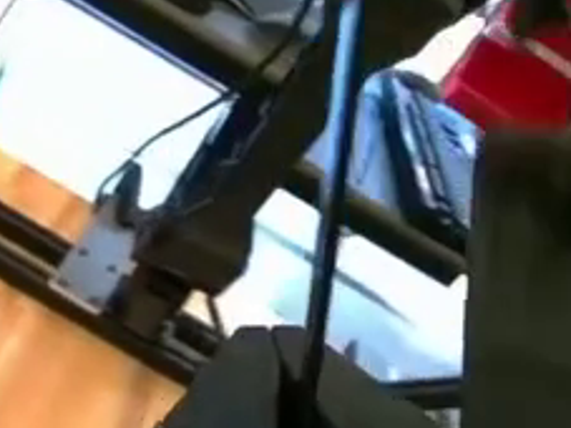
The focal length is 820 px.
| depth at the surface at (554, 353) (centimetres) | 16.2 |
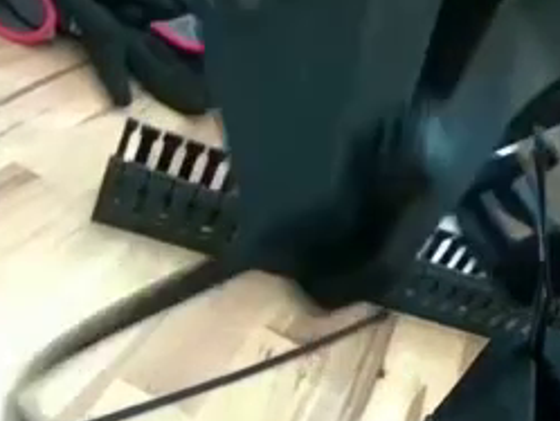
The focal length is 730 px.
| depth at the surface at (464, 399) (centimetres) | 7.6 |
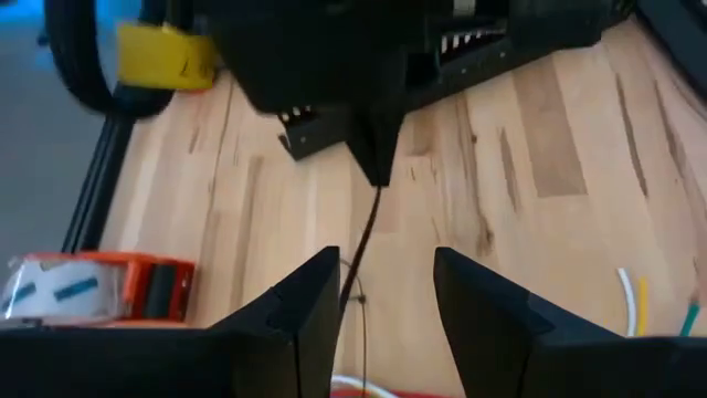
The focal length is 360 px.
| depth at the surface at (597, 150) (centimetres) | 34.2 |
